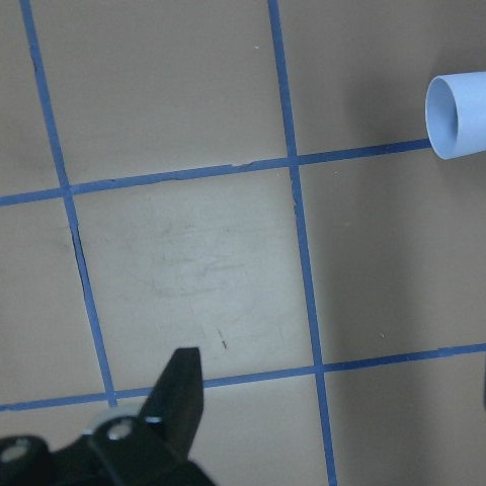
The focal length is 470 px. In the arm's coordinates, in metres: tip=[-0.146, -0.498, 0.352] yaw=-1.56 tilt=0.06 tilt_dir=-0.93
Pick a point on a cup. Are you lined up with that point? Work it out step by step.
Cup: pixel (477, 111)
Where the gripper would land: (312, 220)
Error right in the image ≈ 0.143 m
Error up in the image ≈ 0.103 m
Image right, in the arm's axes = (cos(yaw), sin(yaw)) = (cos(-1.56), sin(-1.56)) = (0.011, -1.000)
Image up, in the arm's axes = (-sin(yaw), cos(yaw)) = (1.000, 0.011)
Move = error right × image right + error up × image up = 0.143 × (0.011, -1.000) + 0.103 × (1.000, 0.011) = (0.105, -0.142) m
New position = tip + move = (-0.146, -0.498) + (0.105, -0.142) = (-0.041, -0.640) m
Distance to move = √(0.105² + (-0.142)²) = 0.177 m
Lined up (within 0.02 m)? 0.177 ≥ 0.02, so no
